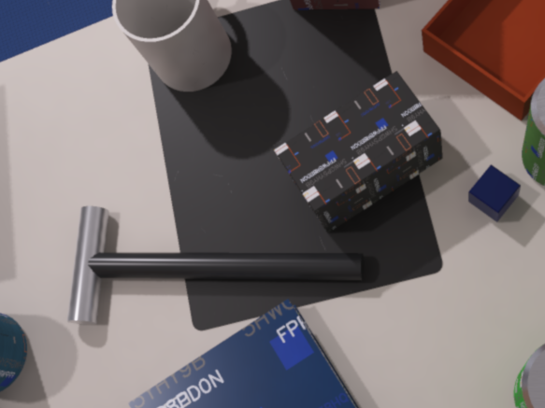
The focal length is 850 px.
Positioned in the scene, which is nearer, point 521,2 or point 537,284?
point 537,284

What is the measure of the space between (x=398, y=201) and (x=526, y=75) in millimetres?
171

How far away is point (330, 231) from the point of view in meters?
0.794

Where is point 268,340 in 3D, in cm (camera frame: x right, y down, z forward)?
(-0.3, 11.9, 74.5)

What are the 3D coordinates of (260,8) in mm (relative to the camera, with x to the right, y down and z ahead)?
(-12, -201, 878)

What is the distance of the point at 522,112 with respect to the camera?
767mm

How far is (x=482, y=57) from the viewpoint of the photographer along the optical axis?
0.809m

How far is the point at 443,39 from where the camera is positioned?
0.822 meters

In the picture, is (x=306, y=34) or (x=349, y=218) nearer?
(x=349, y=218)

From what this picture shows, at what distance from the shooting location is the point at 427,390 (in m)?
0.736

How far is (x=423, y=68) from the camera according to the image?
822 millimetres

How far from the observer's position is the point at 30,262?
852 millimetres

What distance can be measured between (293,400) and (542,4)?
1.456 ft

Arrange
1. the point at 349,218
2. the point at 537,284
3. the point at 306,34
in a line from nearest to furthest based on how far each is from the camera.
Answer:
1. the point at 537,284
2. the point at 349,218
3. the point at 306,34

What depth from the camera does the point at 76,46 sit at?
0.912m

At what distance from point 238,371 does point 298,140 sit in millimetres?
208

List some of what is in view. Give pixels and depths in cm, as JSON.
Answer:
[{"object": "cube", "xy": [494, 192], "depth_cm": 74.0}, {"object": "hammer", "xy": [185, 265], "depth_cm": 78.9}]

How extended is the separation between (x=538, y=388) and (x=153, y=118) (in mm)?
462
